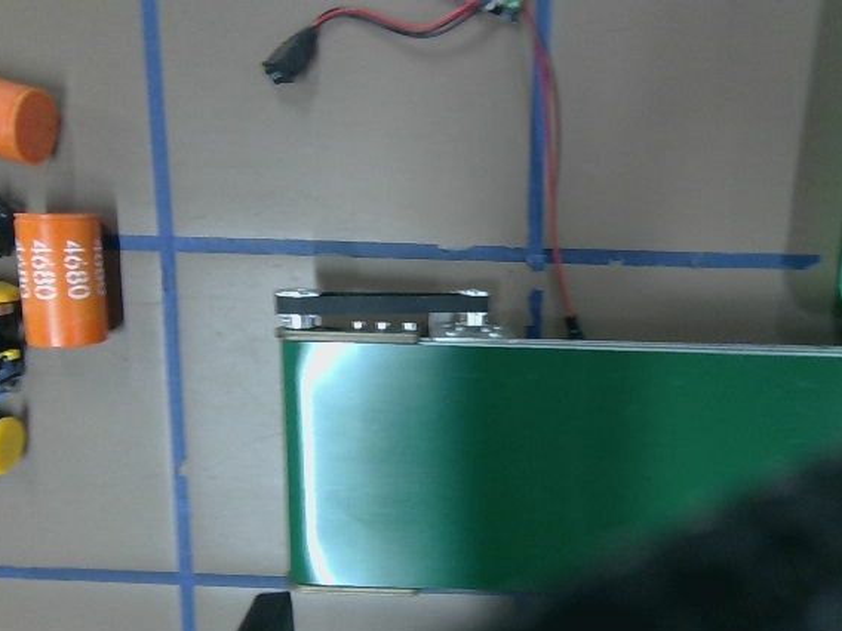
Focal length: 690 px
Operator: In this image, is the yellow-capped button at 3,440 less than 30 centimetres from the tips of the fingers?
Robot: no
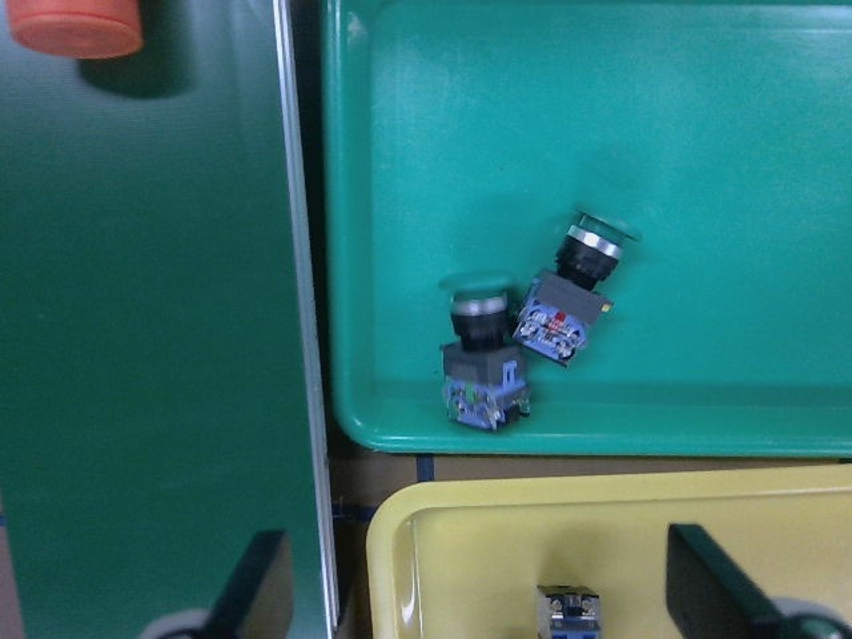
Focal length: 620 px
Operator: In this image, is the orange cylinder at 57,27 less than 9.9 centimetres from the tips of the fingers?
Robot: no
